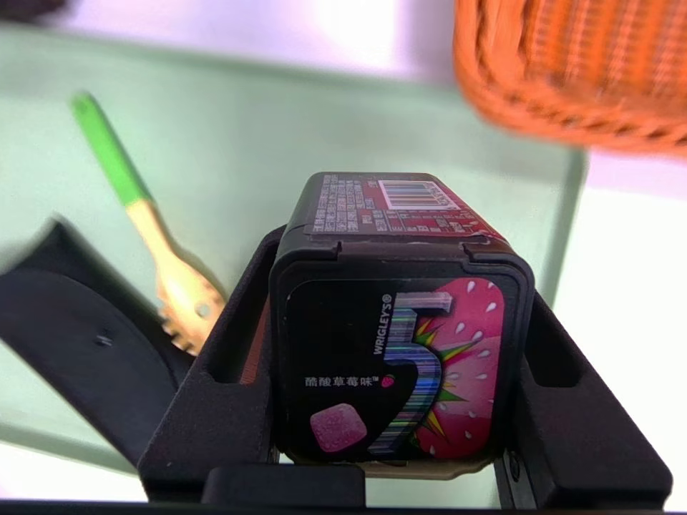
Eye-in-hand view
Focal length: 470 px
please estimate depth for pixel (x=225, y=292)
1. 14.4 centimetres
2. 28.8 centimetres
2
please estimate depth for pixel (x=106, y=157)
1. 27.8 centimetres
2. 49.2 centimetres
1
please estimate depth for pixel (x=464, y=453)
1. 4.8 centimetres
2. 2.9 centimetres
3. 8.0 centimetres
3
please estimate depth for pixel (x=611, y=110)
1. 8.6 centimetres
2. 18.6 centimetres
2
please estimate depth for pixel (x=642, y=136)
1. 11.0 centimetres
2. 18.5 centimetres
2
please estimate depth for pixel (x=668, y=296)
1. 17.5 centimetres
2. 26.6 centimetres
2
